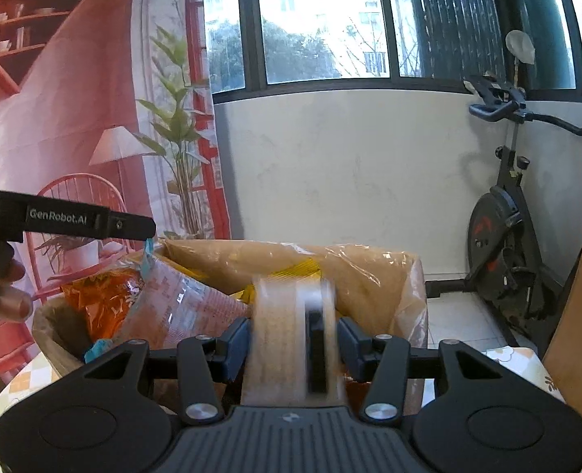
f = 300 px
lens-to-spot at 350,95 distance (feet)	4.5
the spot at 354,57 distance to camera (feet)	4.6
the spot at 64,87 camera depth (feet)	2.4
depth at the spot at 271,58 (feet)	4.9
